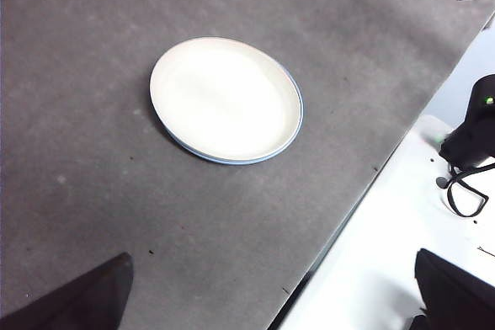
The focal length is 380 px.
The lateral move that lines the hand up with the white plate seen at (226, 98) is 3 in left.
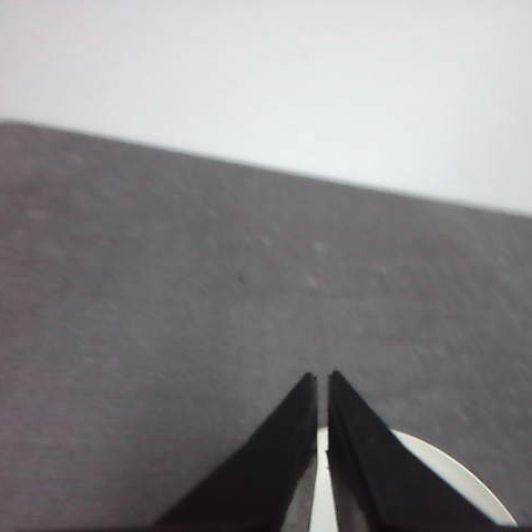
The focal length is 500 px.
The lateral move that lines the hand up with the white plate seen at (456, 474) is 4 in right.
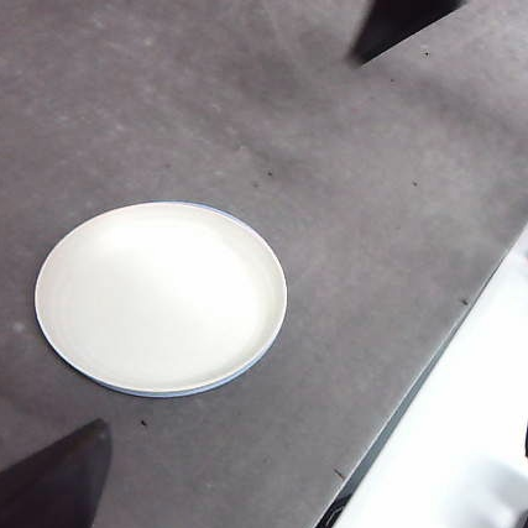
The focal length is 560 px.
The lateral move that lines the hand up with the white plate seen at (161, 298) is 6 in left.
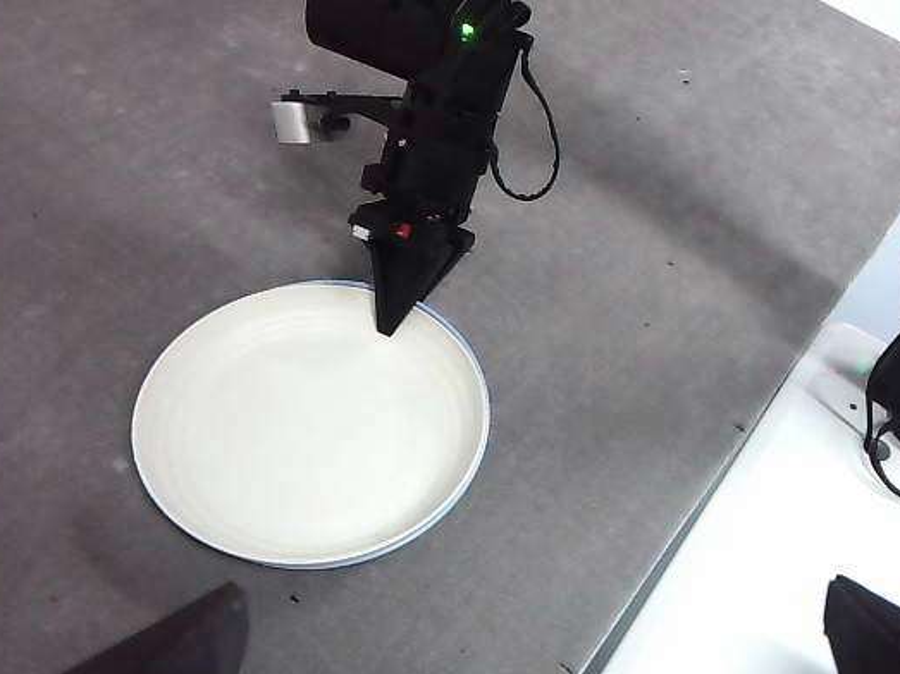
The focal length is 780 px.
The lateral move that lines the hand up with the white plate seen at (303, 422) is 6 in left.
